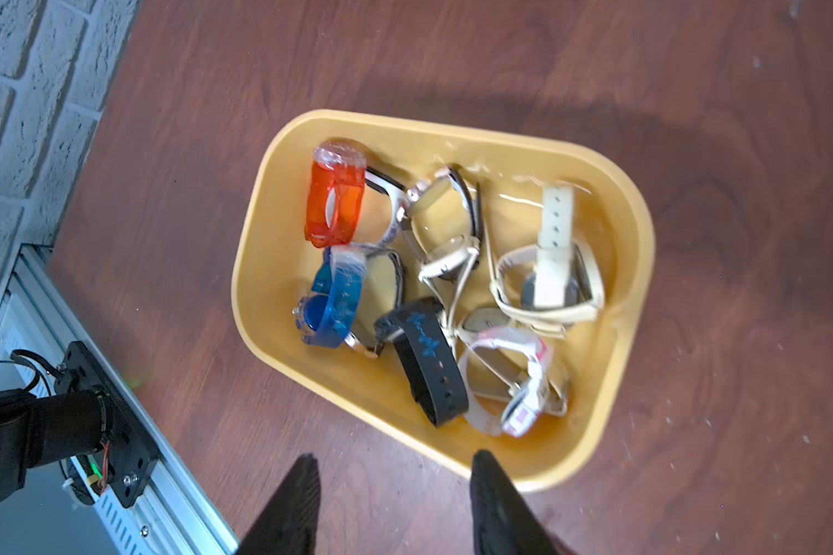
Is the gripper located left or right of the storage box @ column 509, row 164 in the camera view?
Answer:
left
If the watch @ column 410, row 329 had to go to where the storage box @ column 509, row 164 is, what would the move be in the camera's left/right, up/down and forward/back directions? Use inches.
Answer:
2.2 inches to the right / 3.5 inches up / 0.2 inches forward
